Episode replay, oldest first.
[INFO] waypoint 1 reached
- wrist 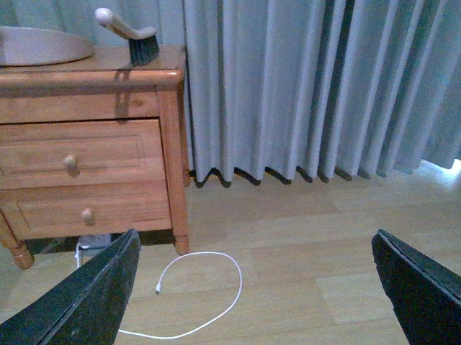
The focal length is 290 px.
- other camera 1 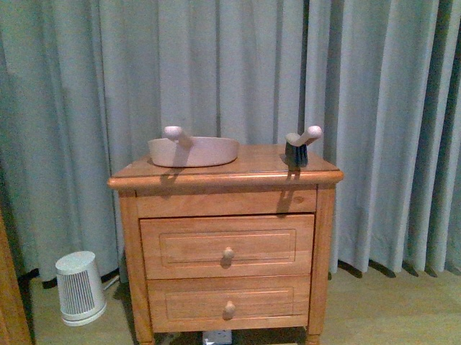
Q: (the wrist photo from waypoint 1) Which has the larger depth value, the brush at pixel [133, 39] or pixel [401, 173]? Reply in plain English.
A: The more distant is pixel [401, 173].
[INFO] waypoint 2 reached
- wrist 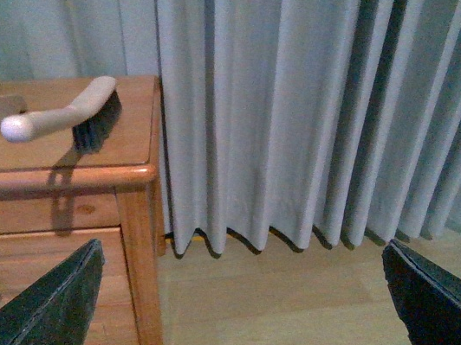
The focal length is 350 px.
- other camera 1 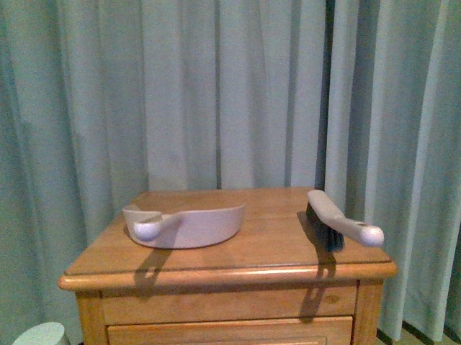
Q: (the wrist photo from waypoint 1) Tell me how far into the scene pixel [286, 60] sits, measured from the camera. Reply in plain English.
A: Pixel [286, 60] sits about 86.9 cm away.
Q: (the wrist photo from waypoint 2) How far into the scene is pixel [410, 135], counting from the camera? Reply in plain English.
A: Pixel [410, 135] sits about 90.7 cm away.
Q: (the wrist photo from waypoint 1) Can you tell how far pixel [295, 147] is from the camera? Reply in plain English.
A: Approximately 98.7 cm.
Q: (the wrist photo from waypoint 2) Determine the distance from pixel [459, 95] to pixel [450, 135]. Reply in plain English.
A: Straight line: 10.8 cm.
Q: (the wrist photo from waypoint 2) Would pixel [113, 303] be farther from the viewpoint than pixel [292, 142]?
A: No.
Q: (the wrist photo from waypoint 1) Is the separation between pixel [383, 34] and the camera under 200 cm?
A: Yes.
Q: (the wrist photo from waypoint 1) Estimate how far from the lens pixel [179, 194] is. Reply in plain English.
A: 67.8 cm.
